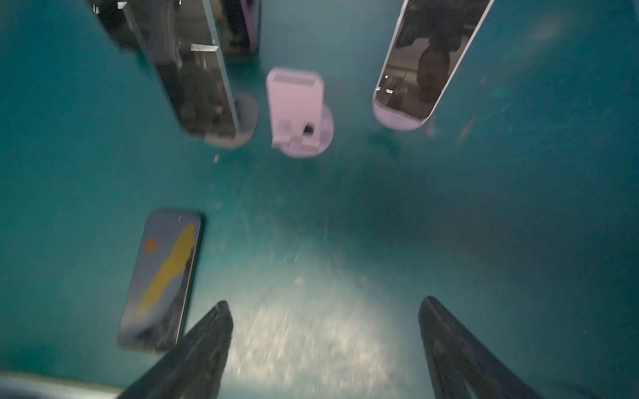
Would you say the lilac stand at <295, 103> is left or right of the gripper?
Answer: left
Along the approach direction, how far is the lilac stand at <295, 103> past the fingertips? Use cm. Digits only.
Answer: 19.5
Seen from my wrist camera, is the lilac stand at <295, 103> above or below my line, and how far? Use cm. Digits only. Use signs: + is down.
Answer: -5.1
